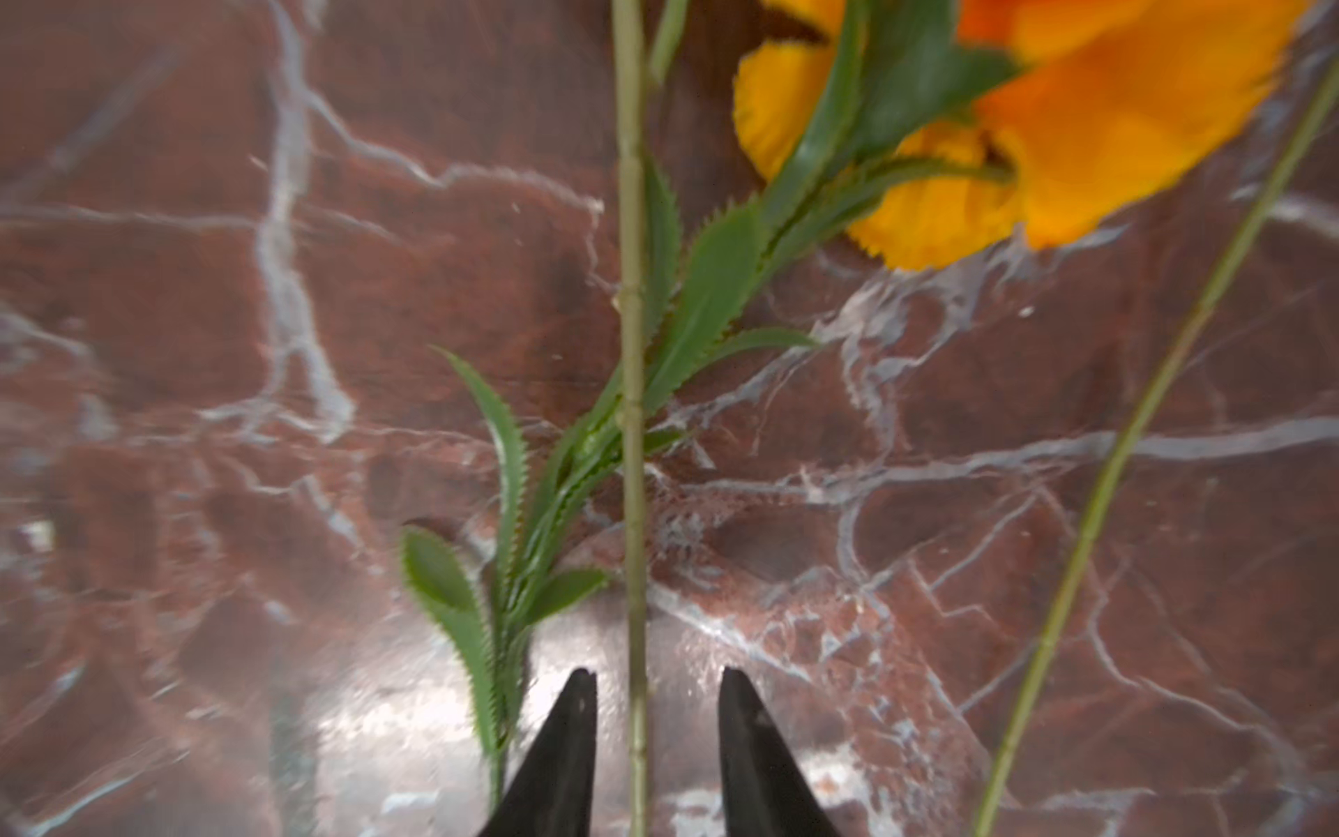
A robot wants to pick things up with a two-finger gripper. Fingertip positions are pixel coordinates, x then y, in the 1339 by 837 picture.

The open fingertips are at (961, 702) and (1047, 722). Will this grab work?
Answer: No

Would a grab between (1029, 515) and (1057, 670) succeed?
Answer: No

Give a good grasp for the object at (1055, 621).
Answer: [[1002, 562], [1107, 580]]

